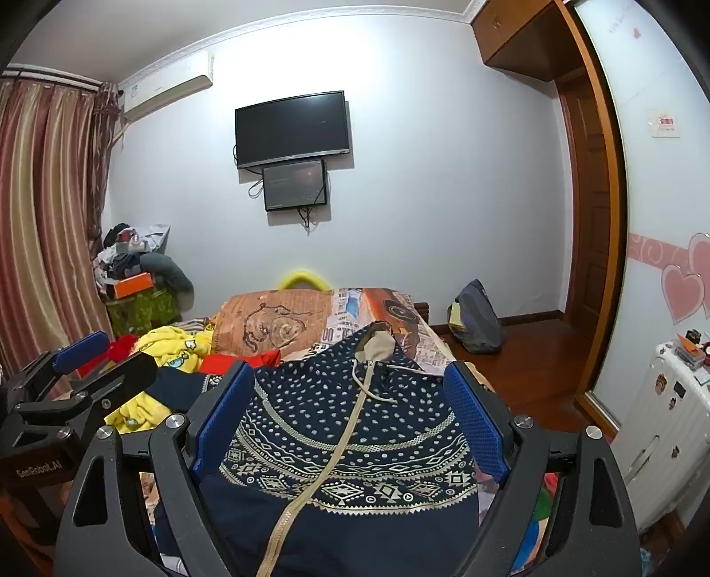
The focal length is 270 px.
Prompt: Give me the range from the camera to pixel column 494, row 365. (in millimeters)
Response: 1453

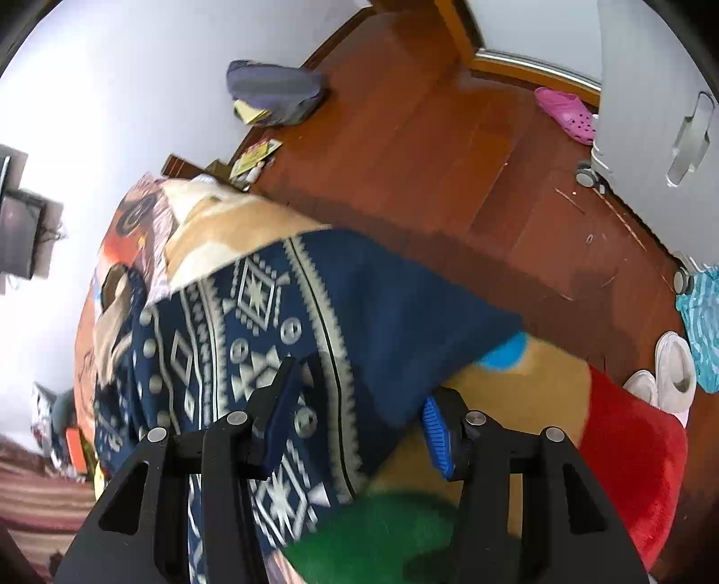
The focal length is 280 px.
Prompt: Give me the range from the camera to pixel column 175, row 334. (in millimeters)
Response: 135

